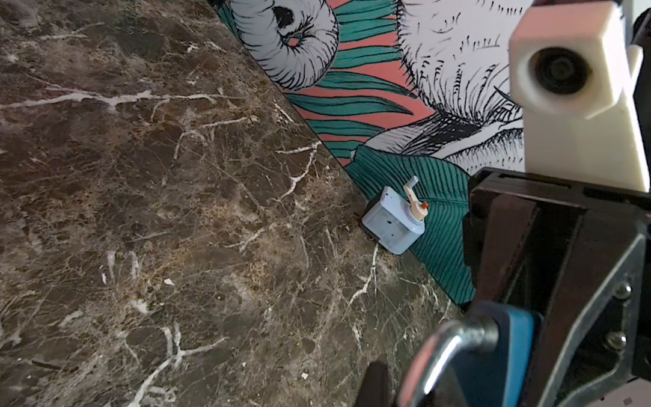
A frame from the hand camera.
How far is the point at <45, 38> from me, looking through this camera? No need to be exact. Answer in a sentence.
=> It's 45 centimeters away.
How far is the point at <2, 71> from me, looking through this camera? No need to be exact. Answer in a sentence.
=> It's 41 centimeters away.
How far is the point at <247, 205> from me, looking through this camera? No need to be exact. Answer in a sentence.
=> It's 52 centimeters away.
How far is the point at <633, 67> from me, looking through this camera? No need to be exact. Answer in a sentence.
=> It's 12 centimeters away.
